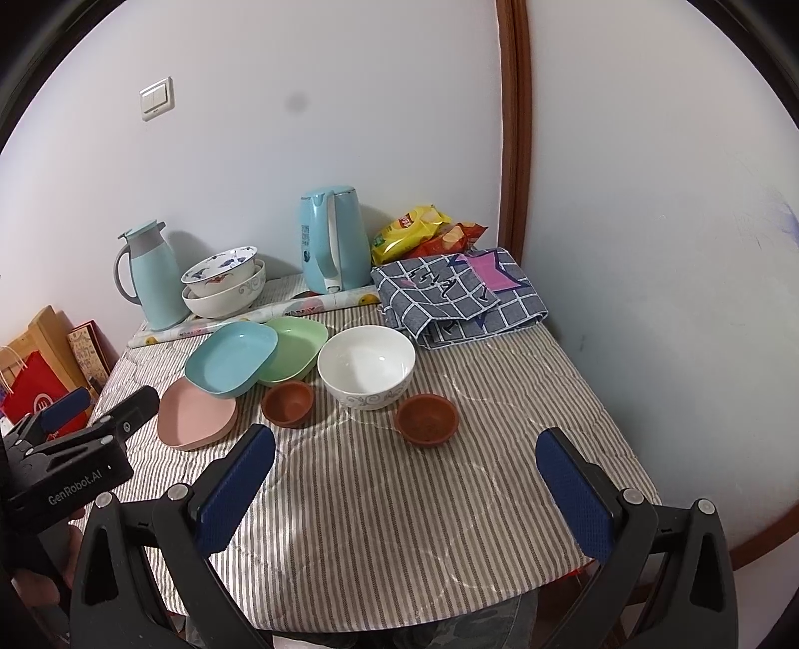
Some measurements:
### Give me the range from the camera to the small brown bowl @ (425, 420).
14 inches.

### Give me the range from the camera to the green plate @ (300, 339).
20 inches.

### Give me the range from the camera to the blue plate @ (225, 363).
16 inches.

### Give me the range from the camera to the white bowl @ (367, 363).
17 inches.

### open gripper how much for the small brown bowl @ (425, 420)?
3 inches.

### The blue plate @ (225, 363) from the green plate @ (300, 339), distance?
5 inches.

